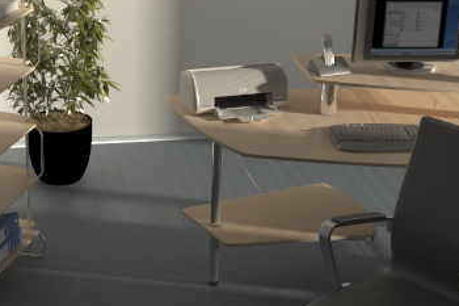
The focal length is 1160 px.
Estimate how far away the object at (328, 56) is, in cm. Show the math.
Endpoints: (329, 34), (329, 76)
Physical span ≈ 17.5 cm
Apparent span = 76 − 34 = 42 px
Distance from the camera = focal length × physical span ÷ apparent span = 1160 × 17.5 ÷ 42 = 483.3 cm
